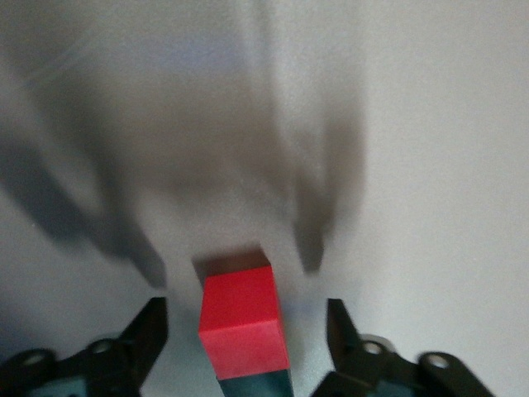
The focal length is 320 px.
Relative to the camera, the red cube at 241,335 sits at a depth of 5 in.
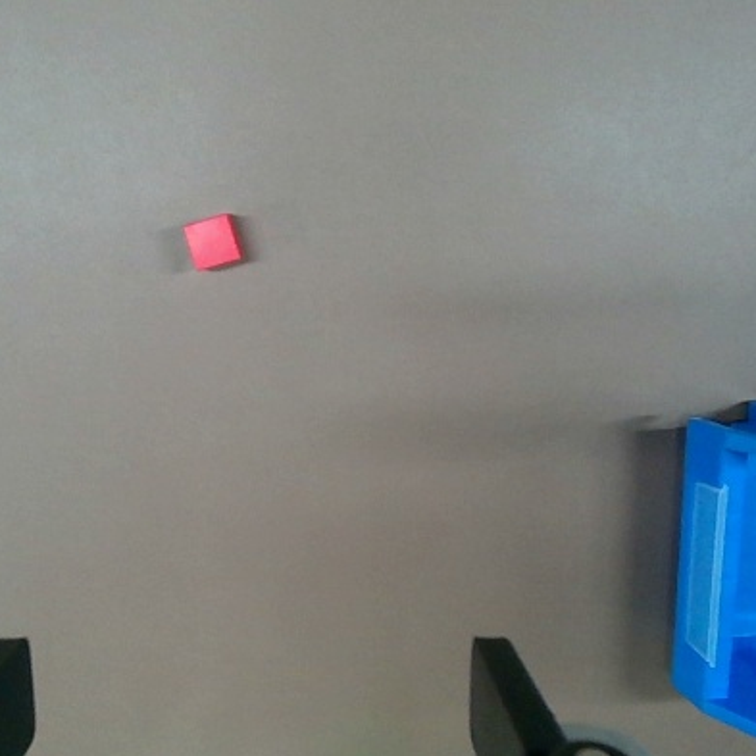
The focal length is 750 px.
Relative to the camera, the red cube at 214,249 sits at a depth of 22 in.
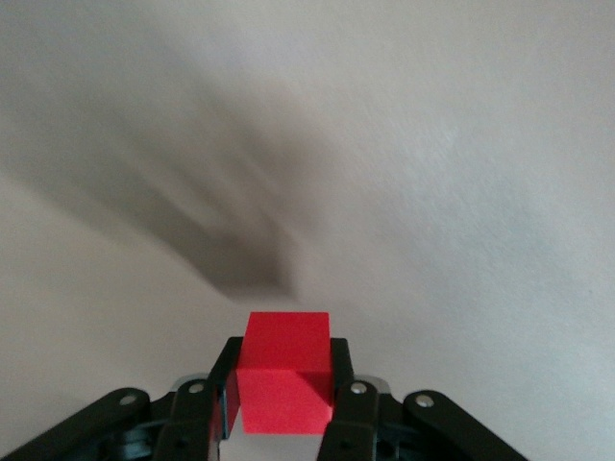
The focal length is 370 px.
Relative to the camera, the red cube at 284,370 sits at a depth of 5 in.
